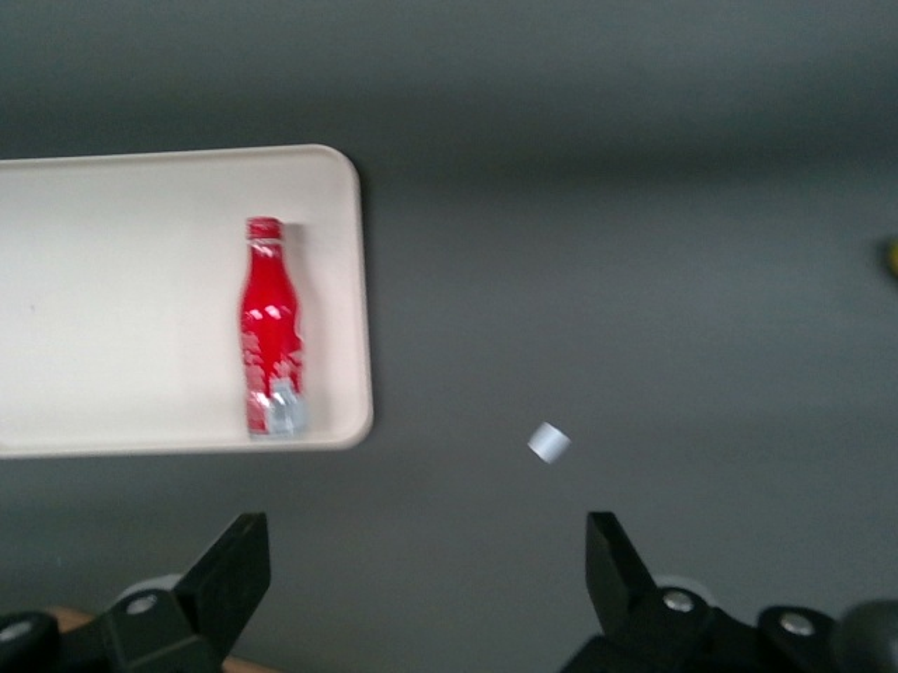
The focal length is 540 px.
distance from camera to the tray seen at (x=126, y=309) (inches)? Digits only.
19.6

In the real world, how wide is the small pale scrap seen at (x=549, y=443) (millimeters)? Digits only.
33

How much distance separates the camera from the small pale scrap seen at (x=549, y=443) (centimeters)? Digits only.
50.4

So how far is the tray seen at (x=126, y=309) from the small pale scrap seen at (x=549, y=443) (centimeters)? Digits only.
41.2

